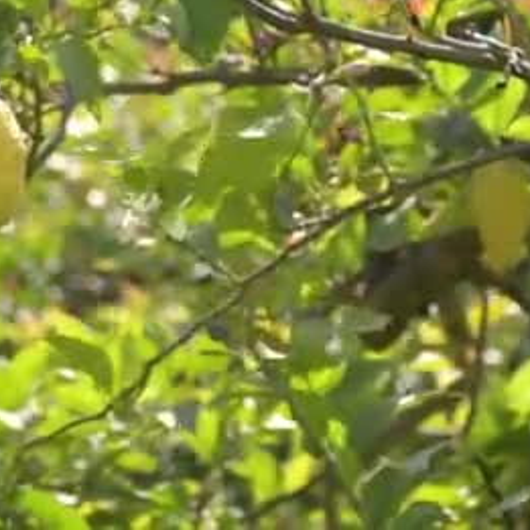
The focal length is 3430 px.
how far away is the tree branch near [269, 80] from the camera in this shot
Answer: 2.23 m
